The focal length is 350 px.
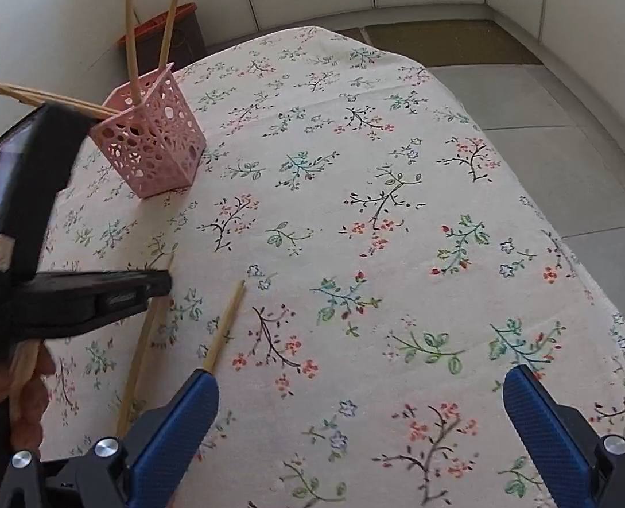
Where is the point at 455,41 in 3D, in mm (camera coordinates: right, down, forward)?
(425, -684, 905)

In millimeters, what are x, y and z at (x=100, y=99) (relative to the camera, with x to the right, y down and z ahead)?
(-611, -437, 797)

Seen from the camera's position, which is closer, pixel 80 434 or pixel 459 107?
pixel 80 434

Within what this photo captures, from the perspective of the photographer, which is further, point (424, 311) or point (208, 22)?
point (208, 22)

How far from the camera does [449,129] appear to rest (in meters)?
0.281

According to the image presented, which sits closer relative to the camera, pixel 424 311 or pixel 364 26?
pixel 424 311

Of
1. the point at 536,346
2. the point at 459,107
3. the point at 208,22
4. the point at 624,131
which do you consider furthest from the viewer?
the point at 208,22

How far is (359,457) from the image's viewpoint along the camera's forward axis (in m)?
0.162

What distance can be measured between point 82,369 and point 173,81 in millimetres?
263

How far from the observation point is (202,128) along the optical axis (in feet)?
1.248

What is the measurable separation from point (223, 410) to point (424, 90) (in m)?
0.337

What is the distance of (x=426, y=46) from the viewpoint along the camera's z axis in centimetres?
90.8

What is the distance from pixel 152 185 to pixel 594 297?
1.266 ft

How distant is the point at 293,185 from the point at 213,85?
263mm

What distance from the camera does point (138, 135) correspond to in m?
0.265

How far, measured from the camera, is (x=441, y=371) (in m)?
0.176

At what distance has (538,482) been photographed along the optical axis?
12.6 centimetres

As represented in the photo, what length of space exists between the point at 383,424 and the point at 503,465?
70mm

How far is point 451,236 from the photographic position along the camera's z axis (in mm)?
222

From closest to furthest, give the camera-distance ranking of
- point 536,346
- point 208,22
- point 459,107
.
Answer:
1. point 536,346
2. point 459,107
3. point 208,22

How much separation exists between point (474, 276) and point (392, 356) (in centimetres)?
7.2

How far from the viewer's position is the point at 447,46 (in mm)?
893

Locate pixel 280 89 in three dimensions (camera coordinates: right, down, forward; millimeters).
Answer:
(-43, -196, 391)
